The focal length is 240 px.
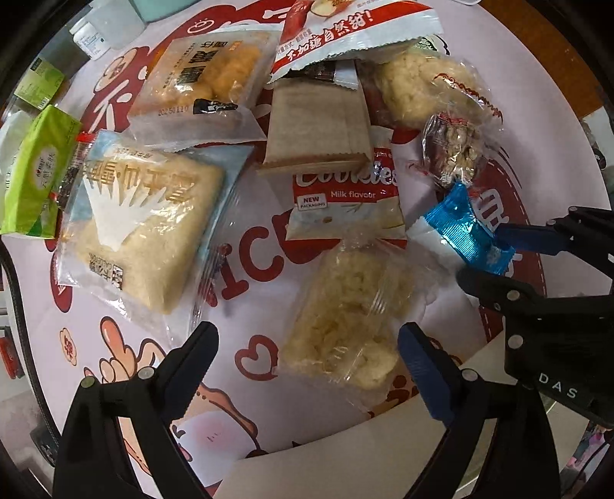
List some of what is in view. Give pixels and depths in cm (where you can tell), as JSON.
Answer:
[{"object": "tissue pack", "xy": [34, 172]}, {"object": "cookie packet", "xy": [345, 200], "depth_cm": 12.1}, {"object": "round table", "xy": [453, 338], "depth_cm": 13.4}, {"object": "rice cake", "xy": [341, 326], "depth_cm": 10.7}, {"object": "paper pouch", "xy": [315, 127], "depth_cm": 11.0}]

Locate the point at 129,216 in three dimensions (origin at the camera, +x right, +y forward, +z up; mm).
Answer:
(-103, 109, 25)

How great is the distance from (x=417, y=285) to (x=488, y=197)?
3.82 inches

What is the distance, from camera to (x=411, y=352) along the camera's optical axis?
0.296ft

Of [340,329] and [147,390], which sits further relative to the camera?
[340,329]

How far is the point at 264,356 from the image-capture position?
0.134 m

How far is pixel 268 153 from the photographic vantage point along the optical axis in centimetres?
11.1

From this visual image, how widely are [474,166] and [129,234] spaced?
0.215 m

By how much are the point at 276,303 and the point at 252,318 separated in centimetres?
1.7

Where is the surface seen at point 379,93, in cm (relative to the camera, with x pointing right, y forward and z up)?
(5.0, 12.5, 11.2)

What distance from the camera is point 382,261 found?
117 millimetres

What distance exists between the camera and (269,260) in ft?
0.446

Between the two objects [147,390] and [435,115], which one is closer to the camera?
[147,390]

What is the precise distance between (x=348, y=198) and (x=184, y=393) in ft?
0.390

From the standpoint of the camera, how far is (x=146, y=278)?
0.113 meters

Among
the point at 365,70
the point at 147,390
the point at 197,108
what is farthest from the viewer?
the point at 365,70

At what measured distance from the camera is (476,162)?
11.1 centimetres

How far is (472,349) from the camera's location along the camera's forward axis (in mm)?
133
